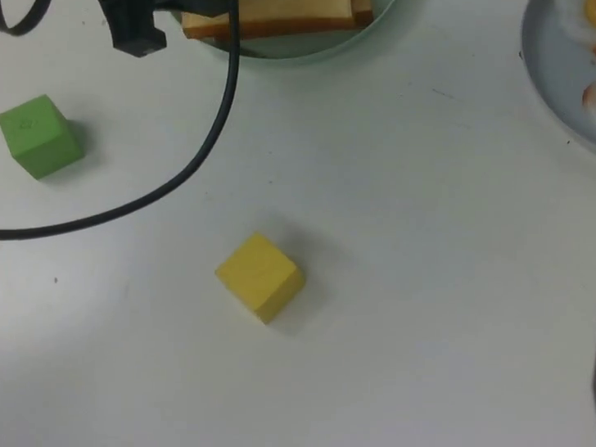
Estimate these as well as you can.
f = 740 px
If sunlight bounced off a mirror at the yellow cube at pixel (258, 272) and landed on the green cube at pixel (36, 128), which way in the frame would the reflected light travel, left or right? left
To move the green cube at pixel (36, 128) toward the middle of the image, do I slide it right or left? right
